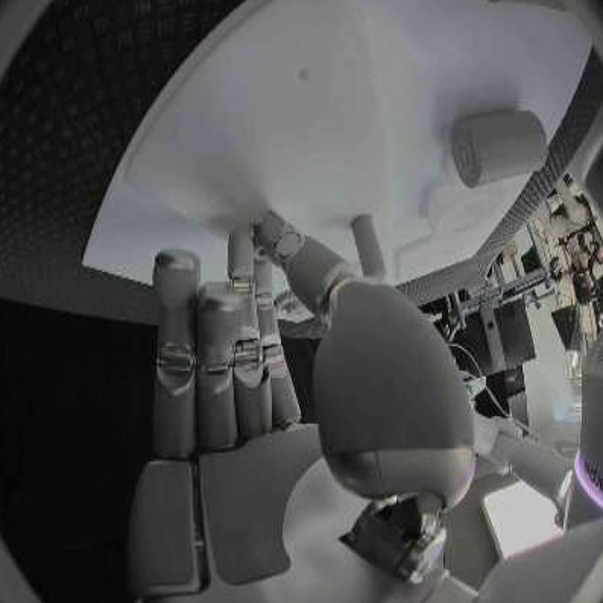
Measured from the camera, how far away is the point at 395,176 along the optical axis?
12.4 cm

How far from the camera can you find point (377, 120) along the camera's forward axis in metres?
0.076

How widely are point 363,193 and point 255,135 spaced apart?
2.85 inches

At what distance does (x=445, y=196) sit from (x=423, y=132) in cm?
7.2

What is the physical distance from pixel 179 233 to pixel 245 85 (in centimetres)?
10.1

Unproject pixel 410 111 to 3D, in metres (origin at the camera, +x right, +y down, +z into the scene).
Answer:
(0.057, -0.081, 0.081)

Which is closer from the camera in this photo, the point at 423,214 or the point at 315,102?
the point at 315,102

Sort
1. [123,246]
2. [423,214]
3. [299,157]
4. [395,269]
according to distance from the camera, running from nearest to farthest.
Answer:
1. [299,157]
2. [123,246]
3. [423,214]
4. [395,269]

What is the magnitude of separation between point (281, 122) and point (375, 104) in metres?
0.041

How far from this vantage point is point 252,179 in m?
0.094

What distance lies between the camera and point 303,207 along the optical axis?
119 millimetres

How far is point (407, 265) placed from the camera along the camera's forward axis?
10.81 inches

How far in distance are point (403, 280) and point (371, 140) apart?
29.9 cm

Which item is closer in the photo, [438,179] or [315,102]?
[315,102]

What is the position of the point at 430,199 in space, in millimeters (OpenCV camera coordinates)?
(113, -72, 150)

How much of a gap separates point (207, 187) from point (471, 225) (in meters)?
0.262

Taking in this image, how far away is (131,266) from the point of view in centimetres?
14.1

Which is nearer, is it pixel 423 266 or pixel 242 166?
pixel 242 166

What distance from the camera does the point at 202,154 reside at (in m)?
0.074

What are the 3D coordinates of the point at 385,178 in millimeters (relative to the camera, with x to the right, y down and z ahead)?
(50, -60, 109)

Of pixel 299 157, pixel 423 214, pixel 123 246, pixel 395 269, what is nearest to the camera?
pixel 299 157

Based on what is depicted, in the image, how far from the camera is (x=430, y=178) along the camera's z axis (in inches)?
5.00

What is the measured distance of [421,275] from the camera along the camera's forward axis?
13.77 inches
